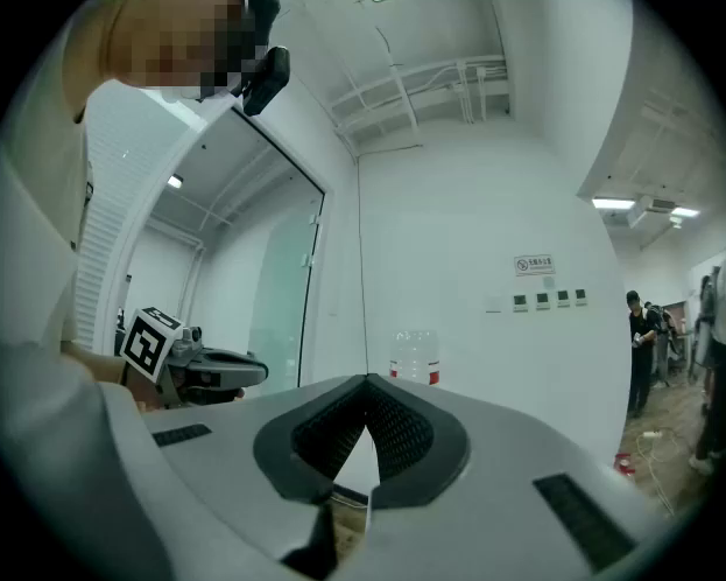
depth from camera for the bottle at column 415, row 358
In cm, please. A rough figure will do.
74 centimetres.
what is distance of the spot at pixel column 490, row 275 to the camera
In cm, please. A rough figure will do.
87 centimetres.
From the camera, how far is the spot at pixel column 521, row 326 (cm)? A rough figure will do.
74 centimetres.
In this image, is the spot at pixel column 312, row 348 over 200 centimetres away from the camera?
Nope.
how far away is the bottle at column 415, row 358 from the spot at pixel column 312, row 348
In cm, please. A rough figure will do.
62 centimetres.
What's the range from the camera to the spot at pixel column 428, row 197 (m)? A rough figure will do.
1.17 metres.
